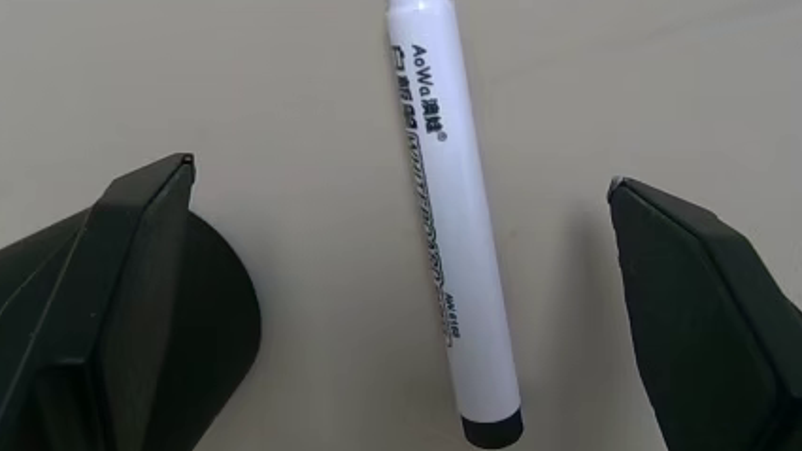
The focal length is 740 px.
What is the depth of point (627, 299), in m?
0.118
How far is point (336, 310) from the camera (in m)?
0.186
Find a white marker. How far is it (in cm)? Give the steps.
Position in the image: (451, 248)
Opposite edges: (413, 179), (480, 167)
Size in pixels = sqrt((480 - 413)^2 + (179 - 167)^2) = 68 px
Real size ≈ 1.4 cm
Depth = focal length * real size / size in pixels = 740 * 1.4 / 68 = 15.2 cm
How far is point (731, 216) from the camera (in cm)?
14.6
